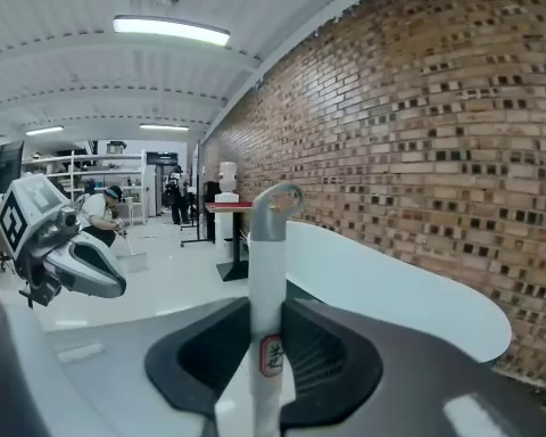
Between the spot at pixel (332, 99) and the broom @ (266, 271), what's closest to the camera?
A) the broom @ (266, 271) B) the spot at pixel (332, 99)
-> A) the broom @ (266, 271)
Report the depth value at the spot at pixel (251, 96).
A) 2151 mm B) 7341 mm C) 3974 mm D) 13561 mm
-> A) 2151 mm
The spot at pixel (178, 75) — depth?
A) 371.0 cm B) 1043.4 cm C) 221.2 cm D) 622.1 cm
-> C) 221.2 cm
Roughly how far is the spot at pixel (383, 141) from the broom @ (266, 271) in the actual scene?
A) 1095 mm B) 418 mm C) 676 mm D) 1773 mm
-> A) 1095 mm
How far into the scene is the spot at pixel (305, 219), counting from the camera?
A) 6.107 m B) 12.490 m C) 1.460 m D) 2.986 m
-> C) 1.460 m
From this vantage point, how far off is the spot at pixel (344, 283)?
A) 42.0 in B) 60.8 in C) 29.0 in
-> A) 42.0 in
